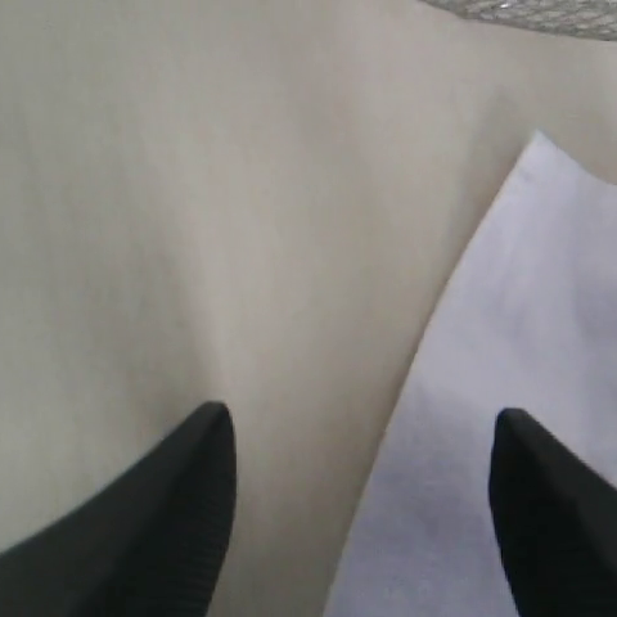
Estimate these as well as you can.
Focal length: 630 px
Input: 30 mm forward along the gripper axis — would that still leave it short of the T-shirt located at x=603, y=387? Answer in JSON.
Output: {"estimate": true}
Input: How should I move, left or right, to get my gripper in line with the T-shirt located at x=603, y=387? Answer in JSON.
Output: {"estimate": "right"}
